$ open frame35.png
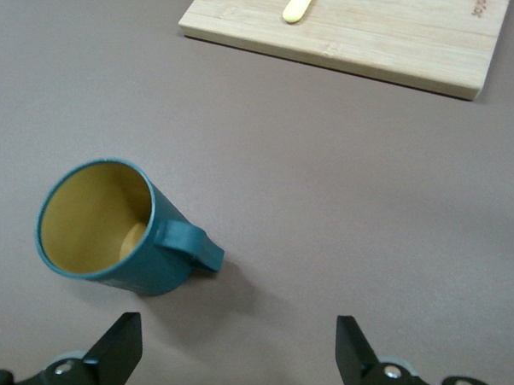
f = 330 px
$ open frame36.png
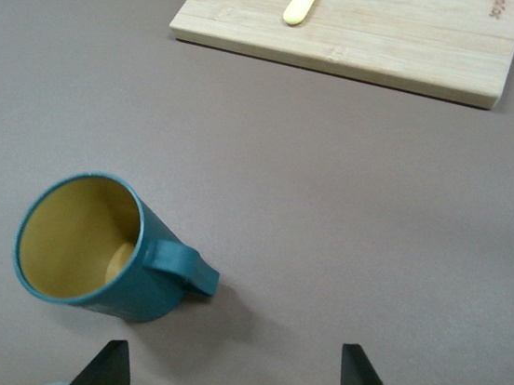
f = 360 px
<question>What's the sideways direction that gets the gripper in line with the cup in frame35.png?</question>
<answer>Left.</answer>
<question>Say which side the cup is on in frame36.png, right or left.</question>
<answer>Left.</answer>
